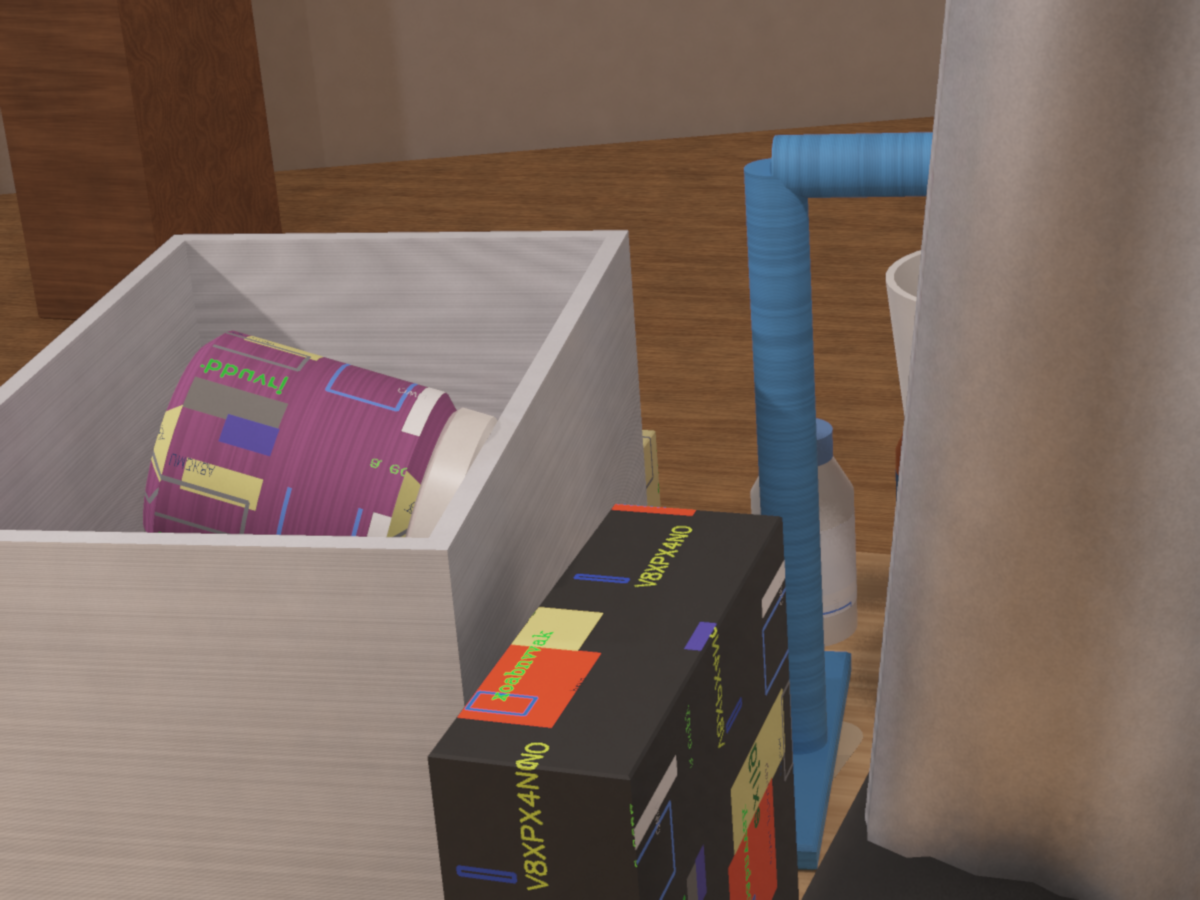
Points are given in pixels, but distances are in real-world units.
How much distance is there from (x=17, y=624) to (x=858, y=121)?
3.65 meters

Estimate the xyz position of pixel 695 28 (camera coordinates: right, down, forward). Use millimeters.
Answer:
(177, -782, 4137)

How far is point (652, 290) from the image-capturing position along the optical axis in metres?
3.43

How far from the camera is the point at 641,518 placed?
71.7 centimetres

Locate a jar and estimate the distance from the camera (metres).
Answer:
(304,447), 0.713 metres

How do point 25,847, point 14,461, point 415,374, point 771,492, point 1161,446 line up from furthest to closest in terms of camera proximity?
point 415,374 → point 771,492 → point 14,461 → point 25,847 → point 1161,446

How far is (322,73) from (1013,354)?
3.82 m

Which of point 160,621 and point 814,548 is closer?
point 160,621

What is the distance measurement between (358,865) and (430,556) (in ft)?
0.38

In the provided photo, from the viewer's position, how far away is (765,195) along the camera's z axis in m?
0.84

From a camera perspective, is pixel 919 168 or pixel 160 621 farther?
pixel 919 168

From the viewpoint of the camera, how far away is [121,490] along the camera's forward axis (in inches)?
35.21

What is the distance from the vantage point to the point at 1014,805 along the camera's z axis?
46.0 cm

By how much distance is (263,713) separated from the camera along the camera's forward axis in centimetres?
69.1

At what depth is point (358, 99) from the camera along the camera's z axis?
4158 mm

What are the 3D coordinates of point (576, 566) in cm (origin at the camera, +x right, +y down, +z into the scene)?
(-0.7, 3.6, 68.9)

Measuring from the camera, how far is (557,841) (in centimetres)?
59.0

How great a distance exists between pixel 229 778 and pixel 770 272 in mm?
289
